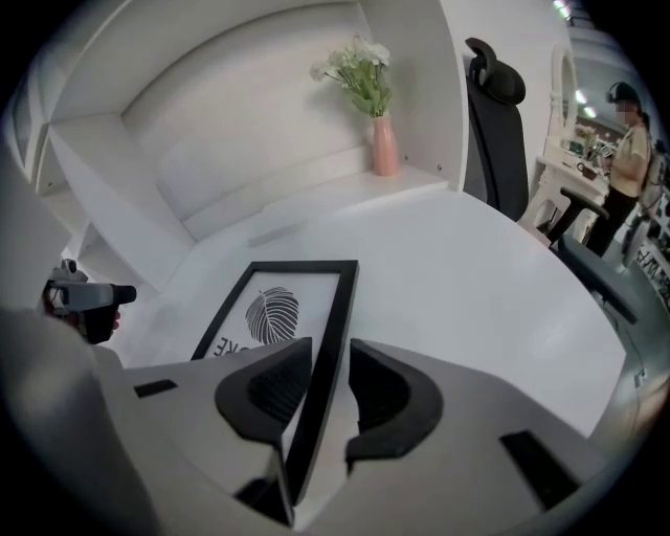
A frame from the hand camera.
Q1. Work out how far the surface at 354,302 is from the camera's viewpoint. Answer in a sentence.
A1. Seen from the camera, the surface at 354,302 lies at a depth of 5.8 in.

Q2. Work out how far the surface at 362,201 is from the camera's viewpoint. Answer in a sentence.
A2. Seen from the camera, the surface at 362,201 lies at a depth of 10.4 in.

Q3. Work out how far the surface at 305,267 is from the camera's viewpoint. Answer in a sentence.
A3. Seen from the camera, the surface at 305,267 lies at a depth of 7.0 in.

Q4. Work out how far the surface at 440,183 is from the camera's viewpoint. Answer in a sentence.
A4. Seen from the camera, the surface at 440,183 lies at a depth of 10.1 in.

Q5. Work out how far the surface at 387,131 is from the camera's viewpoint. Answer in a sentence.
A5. Seen from the camera, the surface at 387,131 lies at a depth of 10.4 in.

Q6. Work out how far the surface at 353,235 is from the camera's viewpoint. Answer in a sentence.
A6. Seen from the camera, the surface at 353,235 lies at a depth of 8.7 in.

